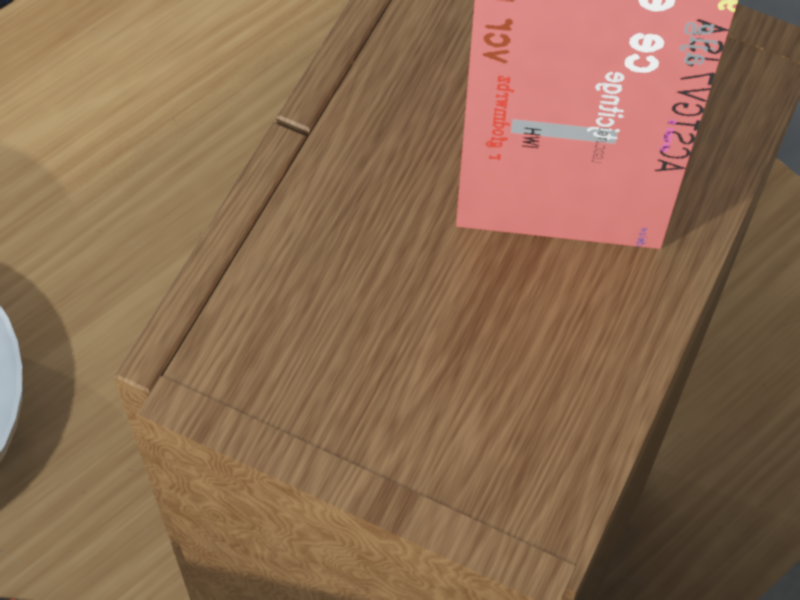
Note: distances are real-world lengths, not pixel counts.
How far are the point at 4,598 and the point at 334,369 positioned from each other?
492 millimetres

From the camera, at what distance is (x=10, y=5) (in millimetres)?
1185

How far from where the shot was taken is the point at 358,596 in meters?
0.60

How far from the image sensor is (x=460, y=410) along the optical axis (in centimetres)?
54.5

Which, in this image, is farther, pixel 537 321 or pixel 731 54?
pixel 731 54

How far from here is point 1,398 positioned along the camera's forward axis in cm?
100.9

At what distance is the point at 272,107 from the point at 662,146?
2.157 ft

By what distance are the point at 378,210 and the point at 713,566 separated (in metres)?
0.50

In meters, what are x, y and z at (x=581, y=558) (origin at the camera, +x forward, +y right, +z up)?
(0.522, 0.058, -0.083)

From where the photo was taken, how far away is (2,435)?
0.99m

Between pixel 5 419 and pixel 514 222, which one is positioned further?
pixel 5 419

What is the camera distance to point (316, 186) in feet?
1.92

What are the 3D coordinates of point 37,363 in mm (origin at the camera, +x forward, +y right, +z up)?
(1052, -235, -41)

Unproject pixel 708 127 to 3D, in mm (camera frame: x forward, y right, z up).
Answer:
(599, 114, 64)

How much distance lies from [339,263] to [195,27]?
2.122 ft

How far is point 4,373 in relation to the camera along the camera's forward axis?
1009 millimetres

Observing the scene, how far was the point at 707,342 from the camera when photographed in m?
1.06

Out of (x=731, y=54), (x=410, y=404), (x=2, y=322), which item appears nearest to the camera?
(x=410, y=404)

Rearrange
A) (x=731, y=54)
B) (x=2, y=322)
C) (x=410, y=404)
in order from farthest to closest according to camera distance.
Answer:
(x=2, y=322) > (x=731, y=54) > (x=410, y=404)

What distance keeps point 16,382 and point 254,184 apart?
430 mm

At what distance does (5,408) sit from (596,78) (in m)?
0.61

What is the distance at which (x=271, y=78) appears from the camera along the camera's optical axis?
115.8cm

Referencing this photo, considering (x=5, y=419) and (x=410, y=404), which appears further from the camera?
(x=5, y=419)
